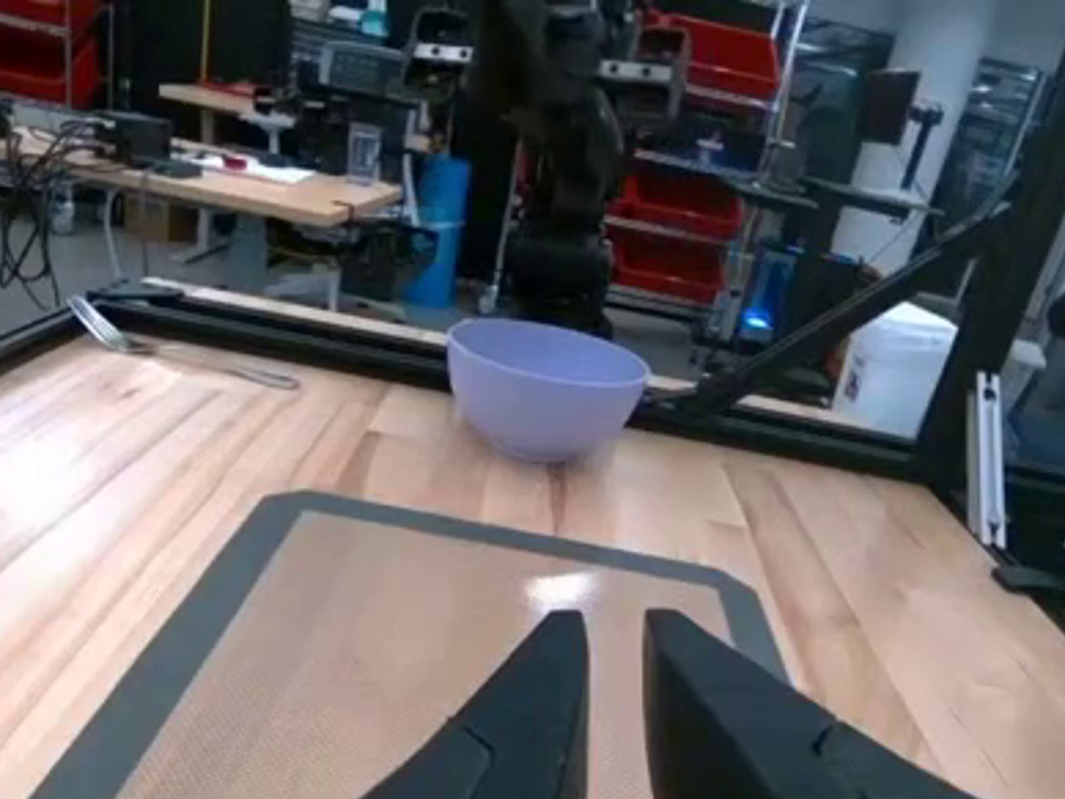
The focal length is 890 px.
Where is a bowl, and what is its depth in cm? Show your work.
Position in the image: (547, 383)
Edge pixels: (452, 376), (630, 412)
Apparent size = √((630 - 452)² + (412 - 376)²) = 182 px
Actual size ≈ 12.8 cm
Distance = focal length × actual size / apparent size = 890 × 12.8 / 182 = 62.6 cm
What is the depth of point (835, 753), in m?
0.07
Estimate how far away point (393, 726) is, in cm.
36.2
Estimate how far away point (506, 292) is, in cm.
73.2
